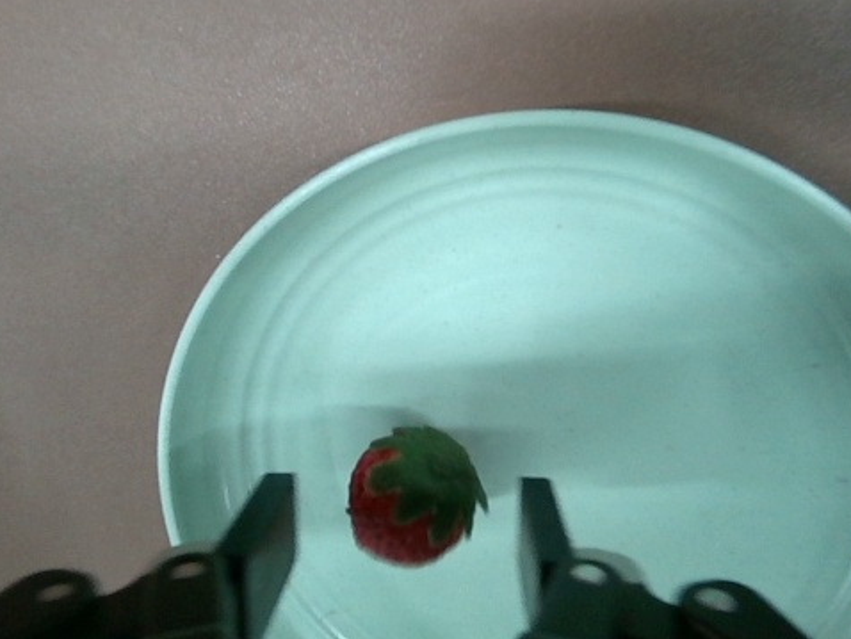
[request] Work out how much the end effector should move sideways and vertically to point at the bumpy red strawberry.
[reply] 0.1cm right and 0.7cm up
[request] Along the gripper's axis, how far is the bumpy red strawberry ahead of the jaws?
[reply] 1.3cm
[request] offset fingertips→the mint-green plate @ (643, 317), gripper frame, all three axes
[reply] 6.0cm right, 5.0cm up and 1.7cm forward
